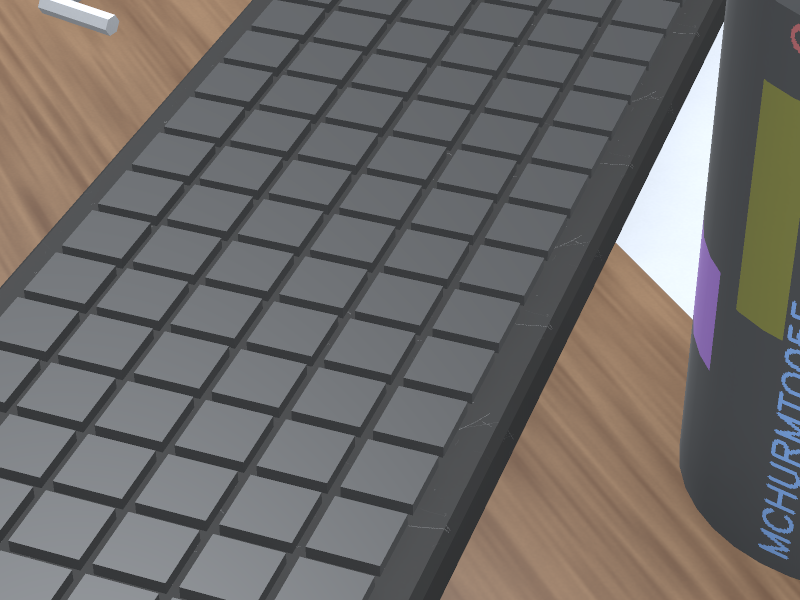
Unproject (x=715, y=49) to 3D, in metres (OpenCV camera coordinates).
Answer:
(0.093, -0.074, 0.603)

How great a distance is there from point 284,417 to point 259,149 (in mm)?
105

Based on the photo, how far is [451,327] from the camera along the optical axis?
18.38 inches

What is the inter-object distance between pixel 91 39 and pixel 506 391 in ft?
0.705

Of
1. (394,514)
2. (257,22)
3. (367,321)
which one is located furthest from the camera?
(257,22)

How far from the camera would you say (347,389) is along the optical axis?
449 millimetres

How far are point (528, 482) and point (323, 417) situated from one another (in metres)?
0.048

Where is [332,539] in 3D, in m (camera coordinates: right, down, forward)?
(-0.014, 0.048, 0.412)

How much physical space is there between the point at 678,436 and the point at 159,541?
124mm

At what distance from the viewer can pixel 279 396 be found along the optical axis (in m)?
0.447

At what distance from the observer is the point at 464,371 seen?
0.454 m

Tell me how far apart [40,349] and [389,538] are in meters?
0.100

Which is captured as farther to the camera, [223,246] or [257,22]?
[257,22]

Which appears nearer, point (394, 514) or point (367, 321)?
point (394, 514)

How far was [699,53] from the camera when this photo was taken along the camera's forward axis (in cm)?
58.0

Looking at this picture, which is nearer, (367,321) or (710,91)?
(367,321)

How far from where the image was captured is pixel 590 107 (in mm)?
543

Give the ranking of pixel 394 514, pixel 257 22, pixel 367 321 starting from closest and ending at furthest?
pixel 394 514, pixel 367 321, pixel 257 22

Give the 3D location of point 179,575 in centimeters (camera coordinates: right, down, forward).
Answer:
(-4.4, 5.5, 40.8)

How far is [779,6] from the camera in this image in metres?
0.354

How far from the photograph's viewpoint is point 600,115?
539 millimetres

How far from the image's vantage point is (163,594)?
0.404 m
